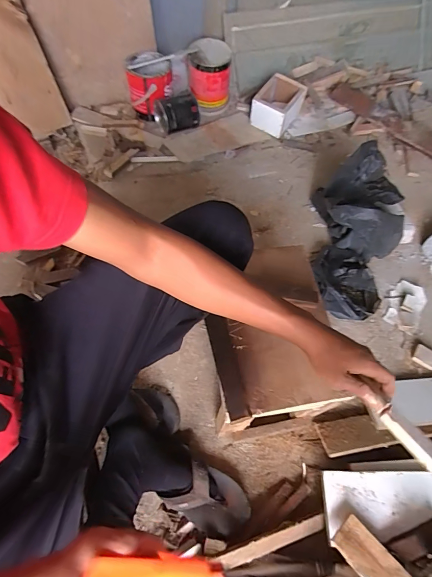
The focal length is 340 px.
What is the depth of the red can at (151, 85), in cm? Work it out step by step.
Opposite edges: (149, 51), (149, 120)
Actual size ~ 23.5 cm
Size in the image = 120 - 51 = 69 px
Distance from the camera = focal length * actual size / size in the image = 340 * 23.5 / 69 = 115.8 cm
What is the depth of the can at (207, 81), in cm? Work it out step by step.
Opposite edges: (210, 37), (210, 115)
Actual size ~ 28.1 cm
Size in the image = 115 - 37 = 78 px
Distance from the camera = focal length * actual size / size in the image = 340 * 28.1 / 78 = 122.5 cm
